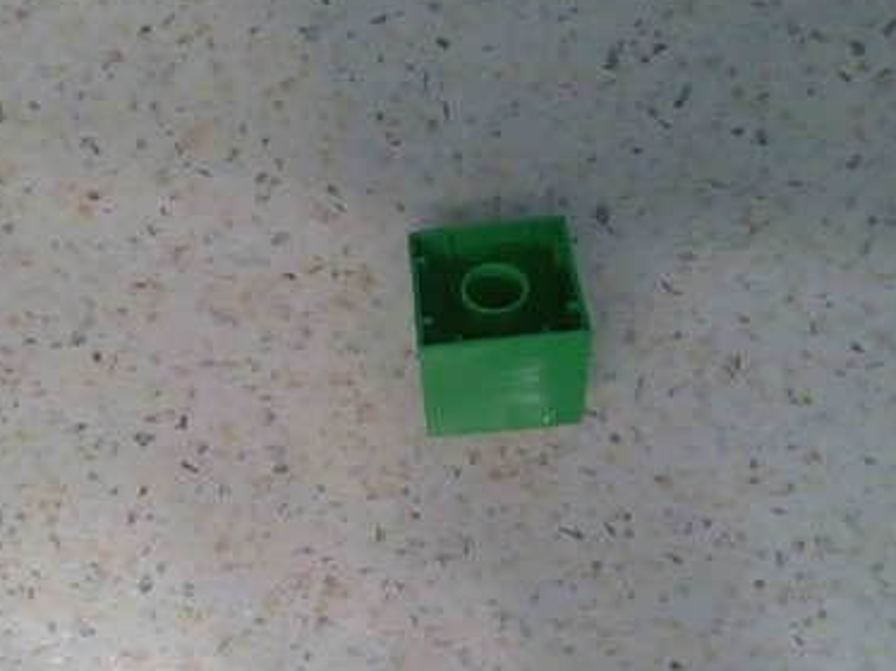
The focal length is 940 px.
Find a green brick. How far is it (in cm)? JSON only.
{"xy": [501, 322], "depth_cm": 17.8}
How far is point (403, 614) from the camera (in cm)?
21.2
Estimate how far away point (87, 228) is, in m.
0.21
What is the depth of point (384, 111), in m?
0.20
